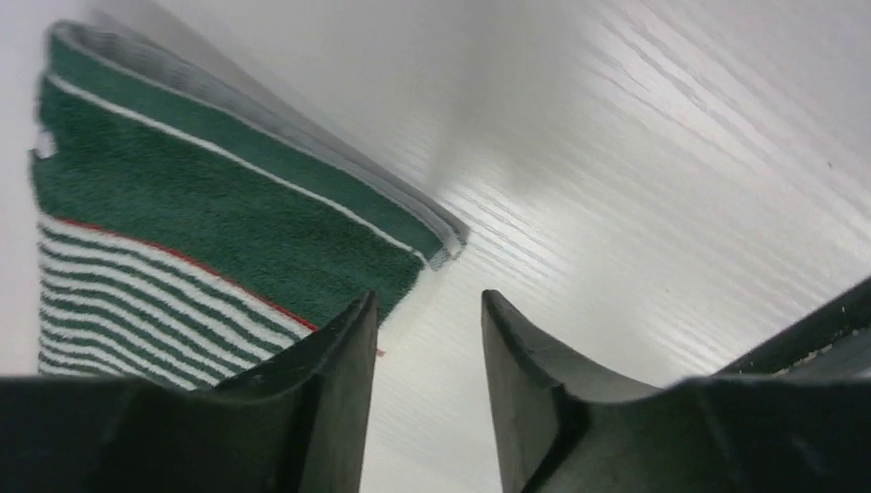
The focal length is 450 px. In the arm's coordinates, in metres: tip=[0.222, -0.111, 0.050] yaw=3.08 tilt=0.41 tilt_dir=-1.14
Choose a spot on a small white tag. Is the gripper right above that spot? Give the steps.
Small white tag: at (46, 148)
Where the gripper would land: (451, 233)
Offset right in the image ~ -0.167 m
Offset up in the image ~ 0.034 m
Image right, in the arm's axes = (cos(yaw), sin(yaw)) = (cos(3.08), sin(3.08)) = (-0.998, 0.062)
Image up, in the arm's axes = (-sin(yaw), cos(yaw)) = (-0.062, -0.998)
Move = offset right * image right + offset up * image up = -0.167 * (-0.998, 0.062) + 0.034 * (-0.062, -0.998) = (0.165, -0.044) m
Goal = tip + move = (0.222, -0.111) + (0.165, -0.044) = (0.387, -0.155) m
Length of the move = sqrt(0.165**2 + (-0.044)**2) = 0.171 m
Lined up (within 0.02 m)? 0.171 >= 0.02, so no
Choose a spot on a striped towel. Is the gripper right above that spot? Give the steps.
Striped towel: at (222, 231)
Where the gripper would land: (451, 233)
Offset right in the image ~ -0.104 m
Offset up in the image ~ -0.005 m
Image right, in the arm's axes = (cos(yaw), sin(yaw)) = (cos(3.08), sin(3.08)) = (-0.998, 0.062)
Image up, in the arm's axes = (-sin(yaw), cos(yaw)) = (-0.062, -0.998)
Move = offset right * image right + offset up * image up = -0.104 * (-0.998, 0.062) + (-0.005) * (-0.062, -0.998) = (0.104, -0.001) m
Goal = tip + move = (0.222, -0.111) + (0.104, -0.001) = (0.326, -0.112) m
Length of the move = sqrt(0.104**2 + (-0.001)**2) = 0.104 m
Lined up (within 0.02 m)? 0.104 >= 0.02, so no
